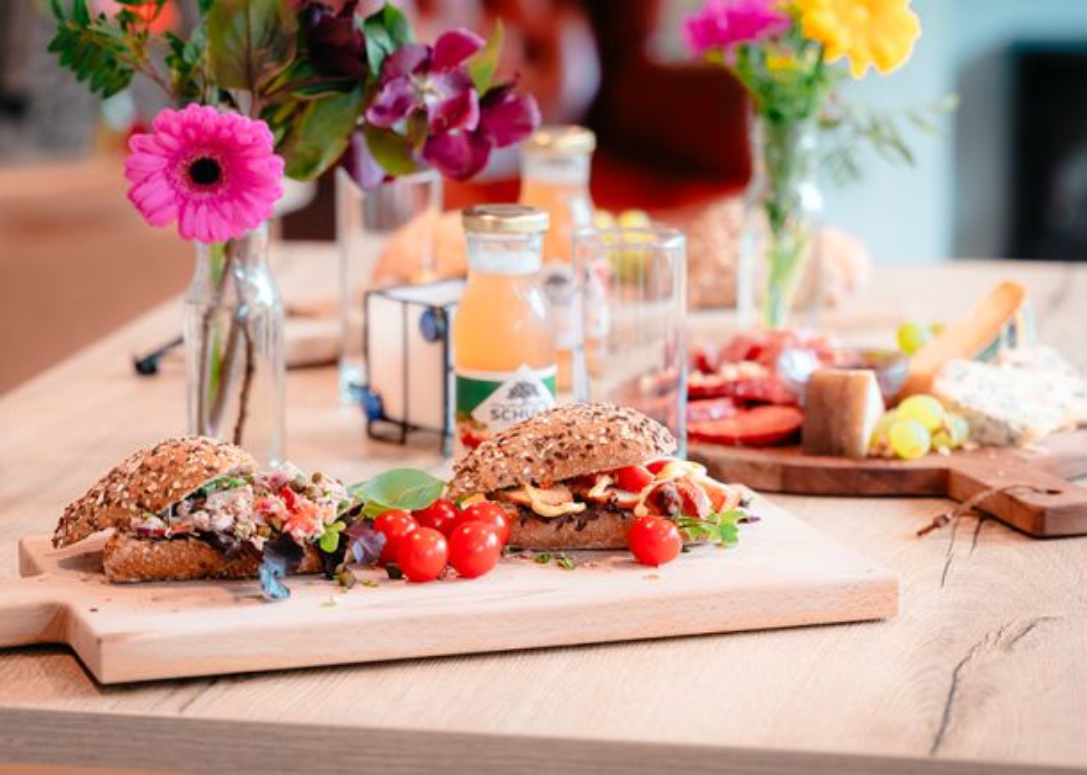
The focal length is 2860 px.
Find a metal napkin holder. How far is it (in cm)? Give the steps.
Pixel: (410, 360)
Endpoints: (405, 442), (414, 285)
Size in the image = √((414 − 405)² + (442 − 285)²) = 157 px
Actual size ≈ 8.8 cm
Distance = focal length × actual size ÷ size in the image = 2860 × 8.8 ÷ 157 = 160.3 cm
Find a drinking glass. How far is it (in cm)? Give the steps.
Pixel: (371, 244)
Endpoints: (341, 396), (403, 175)
Size in the image = √((403 − 341)² + (396 − 175)²) = 230 px
Actual size ≈ 14.4 cm
Distance = focal length × actual size ÷ size in the image = 2860 × 14.4 ÷ 230 = 179.1 cm
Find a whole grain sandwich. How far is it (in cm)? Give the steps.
Pixel: (585, 476)
Endpoints: (453, 476), (742, 490)
Size in the image = √((742 − 453)² + (490 − 476)²) = 289 px
Actual size ≈ 13.3 cm
Distance = focal length × actual size ÷ size in the image = 2860 × 13.3 ÷ 289 = 131.6 cm
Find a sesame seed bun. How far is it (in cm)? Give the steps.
Pixel: (562, 448)
Endpoints: (453, 471), (663, 426)
Size in the image = √((663 − 453)² + (471 − 426)²) = 215 px
Actual size ≈ 9.9 cm
Distance = focal length × actual size ÷ size in the image = 2860 × 9.9 ÷ 215 = 131.7 cm
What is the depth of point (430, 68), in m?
1.47
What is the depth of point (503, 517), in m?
1.30
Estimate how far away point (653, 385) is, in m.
1.58
